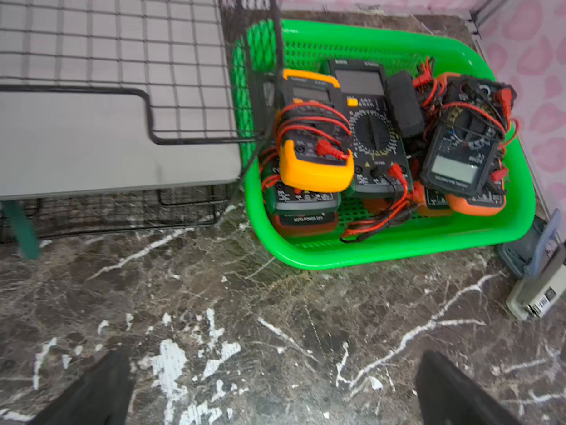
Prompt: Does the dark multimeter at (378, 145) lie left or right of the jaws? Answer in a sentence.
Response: To line up with the dark multimeter at (378, 145), the gripper must shift right.

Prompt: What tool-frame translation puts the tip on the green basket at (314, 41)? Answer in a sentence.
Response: I can touch the green basket at (314, 41) with my fingertips by moving 5.1cm to the right, 7.7cm up and 34.7cm forward.

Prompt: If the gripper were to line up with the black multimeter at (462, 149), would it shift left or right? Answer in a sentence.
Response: To bring the tool in line with the black multimeter at (462, 149), nudge it right.

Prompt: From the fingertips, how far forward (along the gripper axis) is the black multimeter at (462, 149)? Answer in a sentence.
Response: The approach-axis offset between the TCP and the black multimeter at (462, 149) is 25.9cm.

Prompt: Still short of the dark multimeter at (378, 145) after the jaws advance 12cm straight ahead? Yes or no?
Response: Yes.

